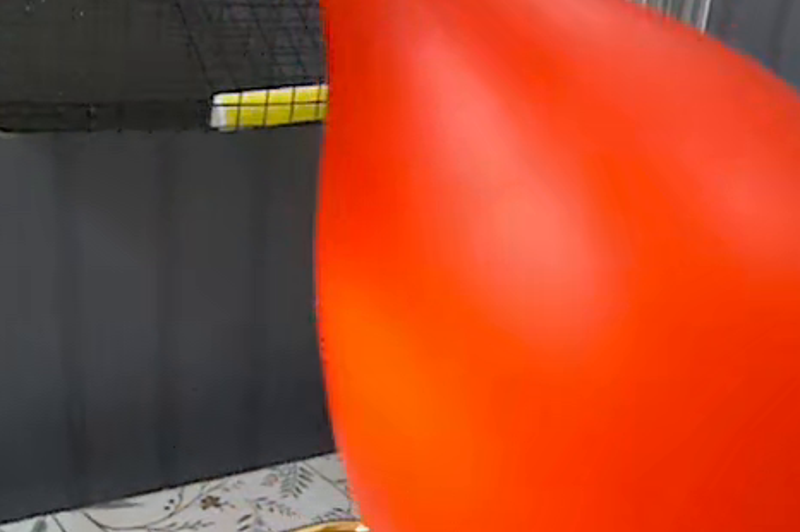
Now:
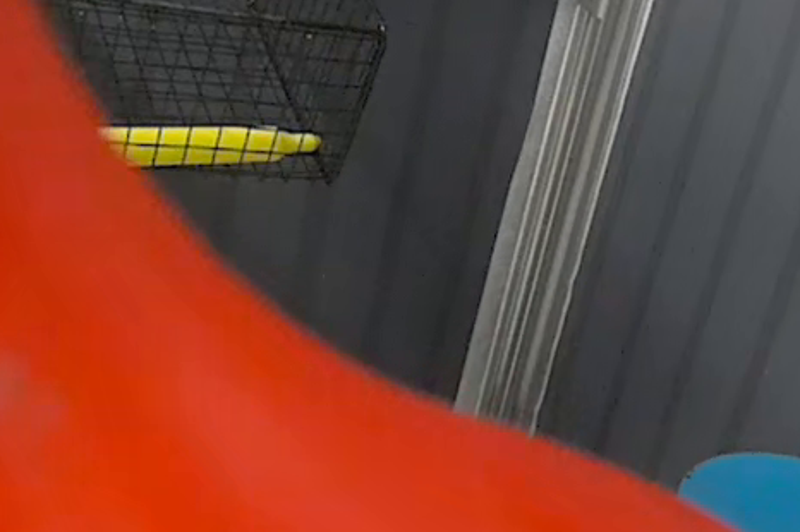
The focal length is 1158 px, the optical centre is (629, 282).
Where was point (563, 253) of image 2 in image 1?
hidden
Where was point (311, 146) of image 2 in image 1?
hidden
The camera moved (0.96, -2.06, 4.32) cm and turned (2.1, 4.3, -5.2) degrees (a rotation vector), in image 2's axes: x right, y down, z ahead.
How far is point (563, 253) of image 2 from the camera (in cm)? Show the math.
Same point in image 1: hidden, so can't triangulate
Depth by eye: about 84.4 cm
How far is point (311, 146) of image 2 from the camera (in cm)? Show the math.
Same point in image 1: hidden, so can't triangulate
Depth by eye: about 56.7 cm
